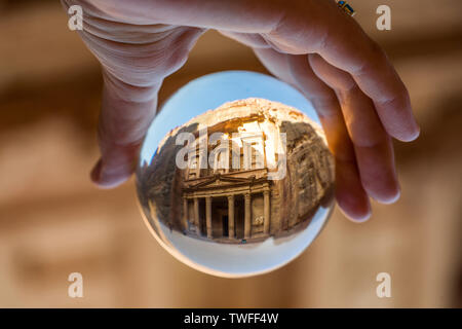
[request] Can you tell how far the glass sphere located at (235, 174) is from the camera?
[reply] 9.5 inches
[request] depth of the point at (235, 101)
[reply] 9.9 inches
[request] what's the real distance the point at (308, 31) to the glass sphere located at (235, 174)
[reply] 2.4 inches
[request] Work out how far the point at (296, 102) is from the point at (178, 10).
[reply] 2.6 inches
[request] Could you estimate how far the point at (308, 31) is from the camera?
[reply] 9.6 inches
